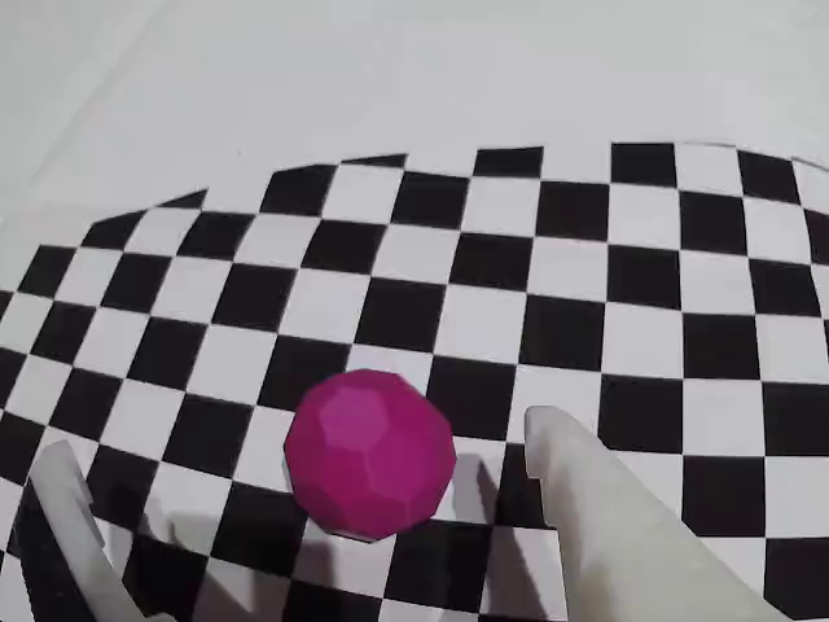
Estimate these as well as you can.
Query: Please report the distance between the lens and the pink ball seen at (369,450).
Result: 12.3 cm.
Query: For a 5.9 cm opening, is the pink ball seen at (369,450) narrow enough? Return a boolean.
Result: True
